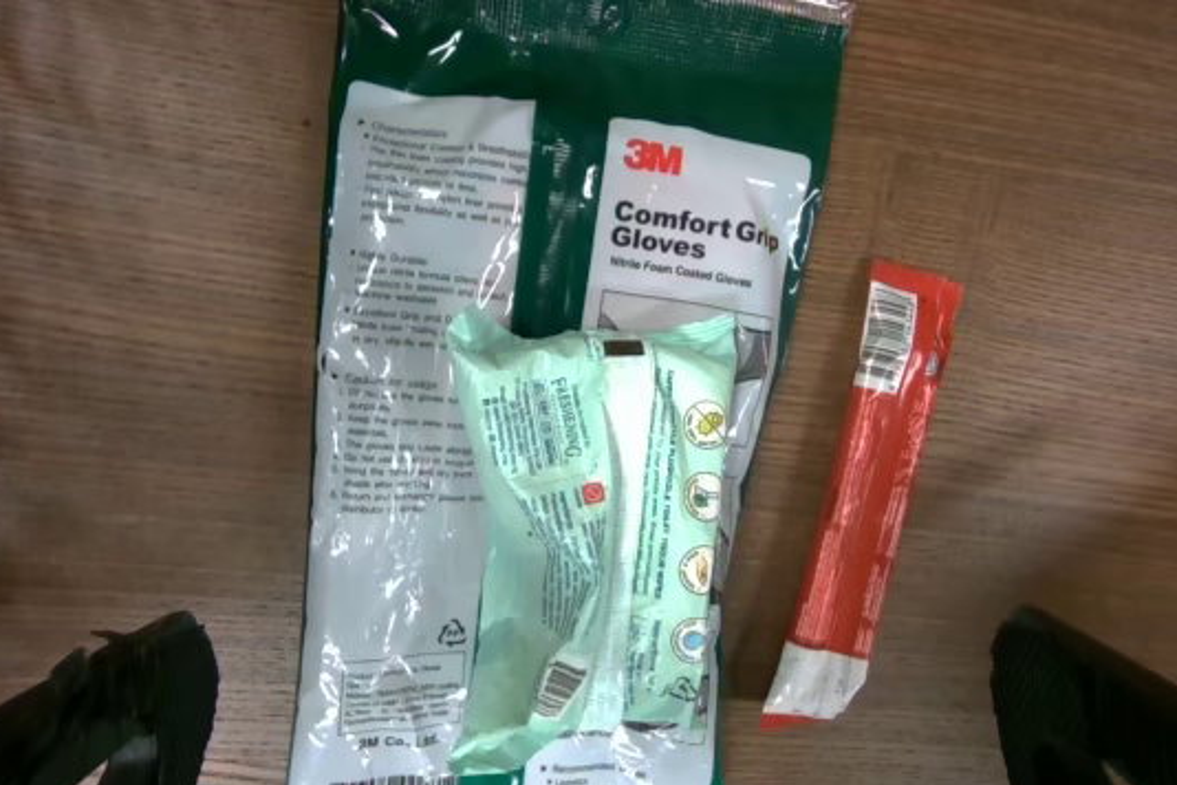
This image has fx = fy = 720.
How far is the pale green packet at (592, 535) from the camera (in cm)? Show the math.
Physical span ~ 10.8 cm
Endpoints: (592, 331), (592, 728)
Apparent span = 728 - 331 = 397 px
Depth = focal length * physical span / apparent span = 720 * 10.8 / 397 = 19.6 cm
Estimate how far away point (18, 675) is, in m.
0.210
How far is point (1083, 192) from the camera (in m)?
0.231
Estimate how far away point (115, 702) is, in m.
0.063
